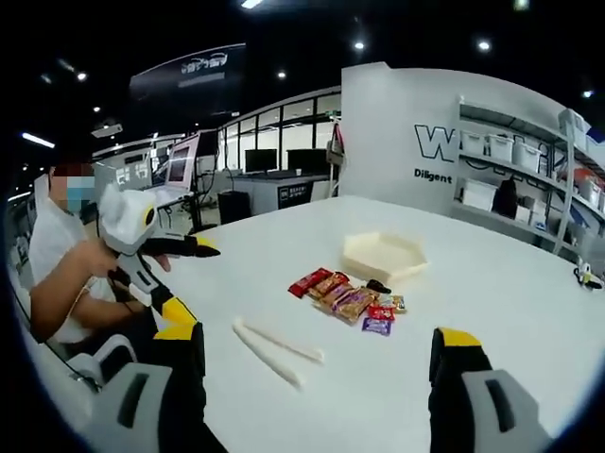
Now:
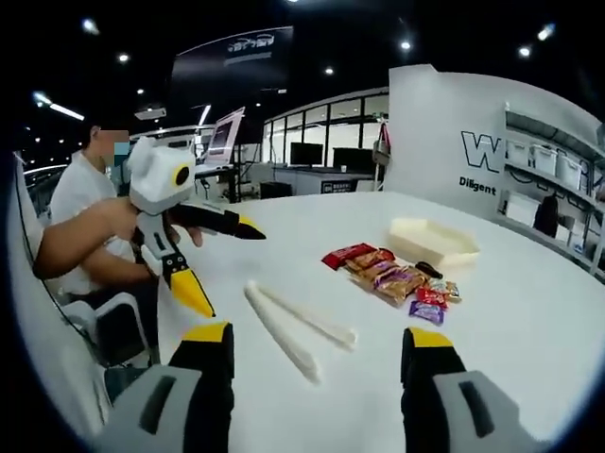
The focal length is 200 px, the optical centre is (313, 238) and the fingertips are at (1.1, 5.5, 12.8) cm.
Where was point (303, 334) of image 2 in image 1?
[285, 356]
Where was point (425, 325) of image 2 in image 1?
[377, 336]
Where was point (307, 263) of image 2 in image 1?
[276, 292]
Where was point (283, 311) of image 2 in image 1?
[265, 340]
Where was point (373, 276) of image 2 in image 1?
[331, 302]
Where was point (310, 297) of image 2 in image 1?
[283, 325]
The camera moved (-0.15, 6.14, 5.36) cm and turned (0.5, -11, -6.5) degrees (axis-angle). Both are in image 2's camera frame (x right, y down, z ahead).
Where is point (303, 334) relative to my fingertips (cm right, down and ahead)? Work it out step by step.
Same point in image 1: (285, 356)
Lens distortion: too large to triangulate
Estimated depth ≈ 17.0 cm
Right of the camera ≈ -0.9 cm
Down from the camera ≈ 8.9 cm
Offset = (right, down, depth) - fingertips = (-0.9, 8.9, 17.0) - (1.1, 5.5, 12.8) = (-2.0, 3.4, 4.2) cm
Between the fingers? no
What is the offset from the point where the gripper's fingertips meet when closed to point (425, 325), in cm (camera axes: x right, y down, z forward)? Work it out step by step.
Same point in image 1: (377, 336)
Lens distortion: too large to triangulate
Estimated depth ≈ 17.6 cm
Right of the camera ≈ 12.1 cm
Down from the camera ≈ 9.3 cm
Offset = (right, down, depth) - fingertips = (12.1, 9.3, 17.6) - (1.1, 5.5, 12.8) = (11.0, 3.8, 4.8) cm
Between the fingers? no
